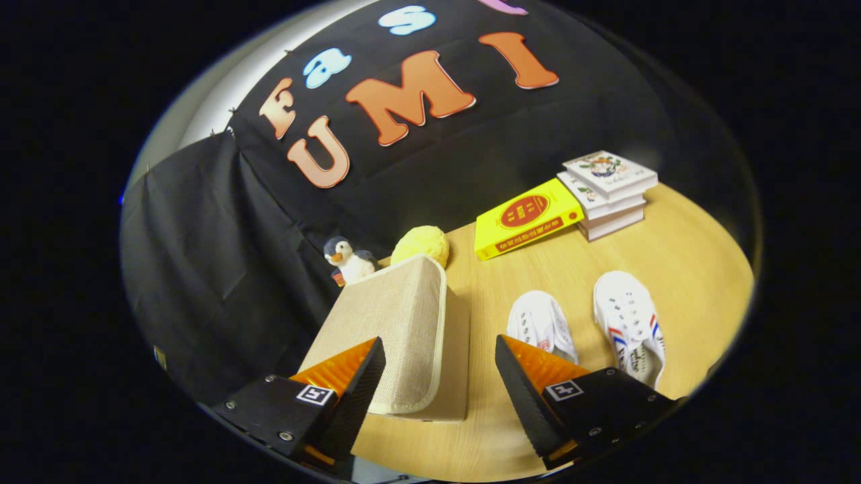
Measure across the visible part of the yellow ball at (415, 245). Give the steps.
True size ≈ 13.1 cm
Opposite edges: (397, 244), (449, 247)
Size in pixels = √((449 − 397)² + (247 − 244)²) = 52 px
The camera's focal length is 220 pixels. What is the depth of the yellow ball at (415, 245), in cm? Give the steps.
Depth = focal length × true size ÷ size in pixels = 220 × 13.1 ÷ 52 = 55.4 cm
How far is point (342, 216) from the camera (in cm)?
93.5
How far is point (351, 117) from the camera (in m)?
0.63
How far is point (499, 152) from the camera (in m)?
0.64
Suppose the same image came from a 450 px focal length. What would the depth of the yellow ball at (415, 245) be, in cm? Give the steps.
Depth = focal length × true size ÷ size in pixels = 450 × 13.1 ÷ 52 = 113.4 cm
